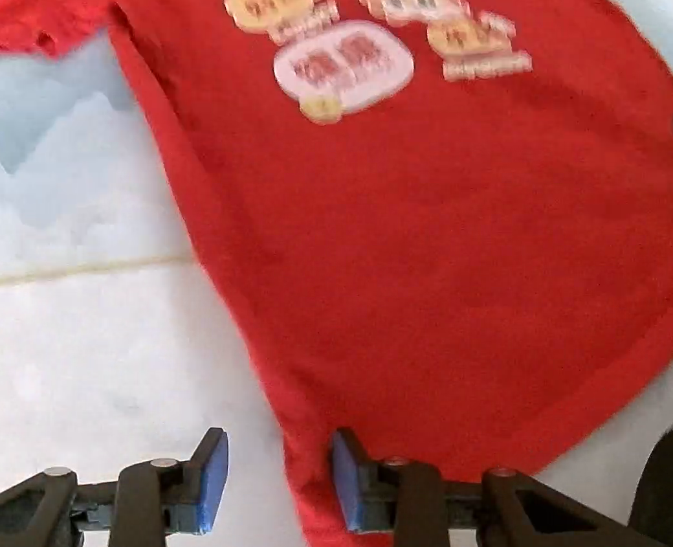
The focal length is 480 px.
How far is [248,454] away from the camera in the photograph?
15.9 cm

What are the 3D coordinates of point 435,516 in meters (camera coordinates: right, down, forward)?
(0.018, 0.041, 0.074)

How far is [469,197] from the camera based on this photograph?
0.187 metres

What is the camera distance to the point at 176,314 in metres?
0.174

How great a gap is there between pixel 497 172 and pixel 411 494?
0.149m

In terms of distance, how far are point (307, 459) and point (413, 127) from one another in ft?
0.452

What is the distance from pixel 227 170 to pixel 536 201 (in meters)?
0.126

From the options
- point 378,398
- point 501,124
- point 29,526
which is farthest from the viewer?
point 501,124

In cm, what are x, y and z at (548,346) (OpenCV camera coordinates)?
(8.2, 2.6, 17.1)

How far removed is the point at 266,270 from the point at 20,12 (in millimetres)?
243

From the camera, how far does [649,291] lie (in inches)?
7.23

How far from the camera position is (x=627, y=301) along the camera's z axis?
0.181m

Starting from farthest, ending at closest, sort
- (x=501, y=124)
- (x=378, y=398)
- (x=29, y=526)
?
(x=501, y=124), (x=378, y=398), (x=29, y=526)

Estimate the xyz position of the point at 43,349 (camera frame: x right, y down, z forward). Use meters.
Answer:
(-0.115, 0.028, 0.163)

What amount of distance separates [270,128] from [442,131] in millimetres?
72

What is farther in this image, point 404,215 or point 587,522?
point 404,215

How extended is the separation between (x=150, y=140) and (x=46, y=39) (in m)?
0.116

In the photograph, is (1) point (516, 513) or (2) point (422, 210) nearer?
(1) point (516, 513)

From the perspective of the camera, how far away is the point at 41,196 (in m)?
0.187

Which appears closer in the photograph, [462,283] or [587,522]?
[587,522]

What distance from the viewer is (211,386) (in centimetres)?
16.6

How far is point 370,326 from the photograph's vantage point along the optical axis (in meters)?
0.166

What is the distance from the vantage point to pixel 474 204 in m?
0.186
